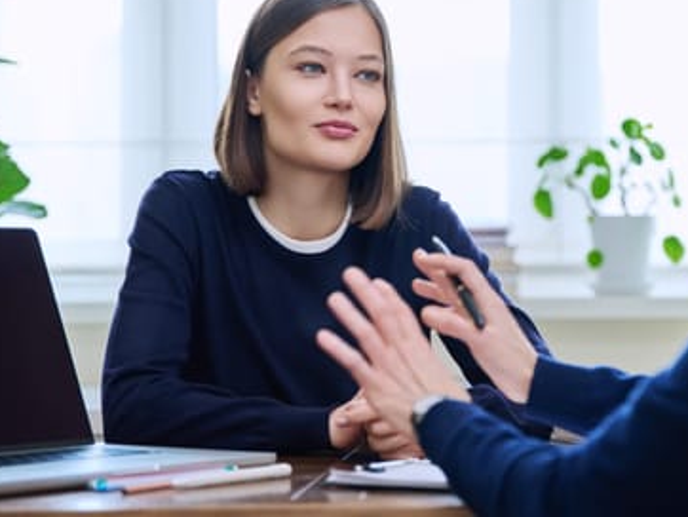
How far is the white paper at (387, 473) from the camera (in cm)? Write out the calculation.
Endpoints: (326, 478), (448, 482)
Real size: about 10.8 cm
Apparent size = sqrt((448 - 326)^2 + (482 - 478)^2) = 122 px
Focal length: about 2900 px
Distance from the camera = focal length * real size / apparent size = 2900 * 10.8 / 122 = 256.7 cm
